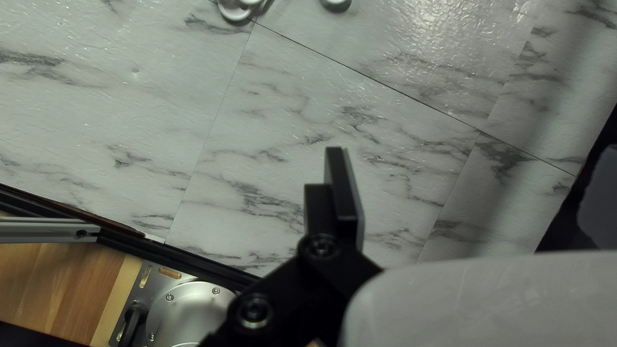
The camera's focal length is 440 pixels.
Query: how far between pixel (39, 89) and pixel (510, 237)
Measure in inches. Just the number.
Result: 24.0
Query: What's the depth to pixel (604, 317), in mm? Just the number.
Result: 69
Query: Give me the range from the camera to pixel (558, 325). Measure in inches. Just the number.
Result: 2.7
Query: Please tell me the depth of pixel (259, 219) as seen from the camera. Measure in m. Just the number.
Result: 0.537
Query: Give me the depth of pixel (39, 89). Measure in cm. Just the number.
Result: 45.6
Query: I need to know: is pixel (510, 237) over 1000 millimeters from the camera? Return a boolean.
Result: False
